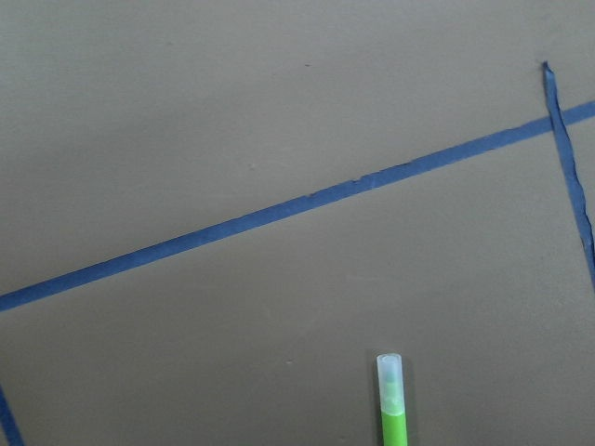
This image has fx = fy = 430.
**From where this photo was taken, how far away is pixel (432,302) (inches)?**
11.3 inches

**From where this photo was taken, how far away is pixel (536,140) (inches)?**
11.0 inches

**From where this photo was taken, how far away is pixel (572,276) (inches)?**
11.4 inches

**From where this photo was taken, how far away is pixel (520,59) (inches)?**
10.8 inches

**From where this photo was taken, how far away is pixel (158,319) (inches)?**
11.1 inches

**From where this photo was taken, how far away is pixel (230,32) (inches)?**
10.6 inches

